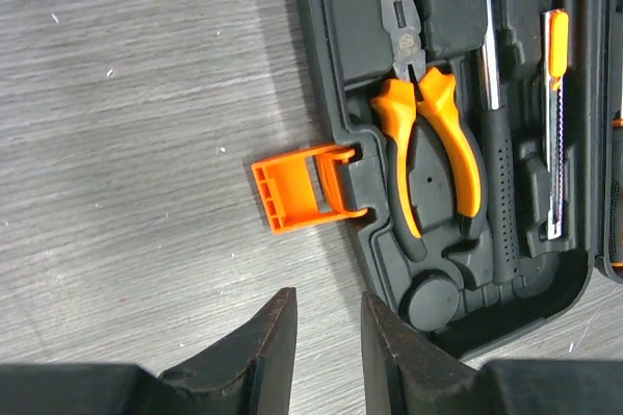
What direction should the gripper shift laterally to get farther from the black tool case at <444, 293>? left
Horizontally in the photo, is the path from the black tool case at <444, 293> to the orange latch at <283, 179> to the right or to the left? left
